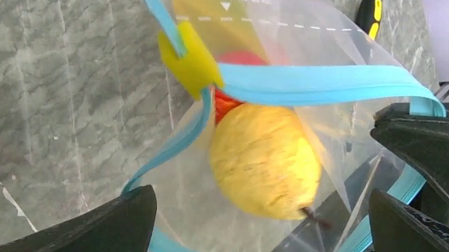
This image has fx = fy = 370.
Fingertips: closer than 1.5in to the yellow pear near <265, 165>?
no
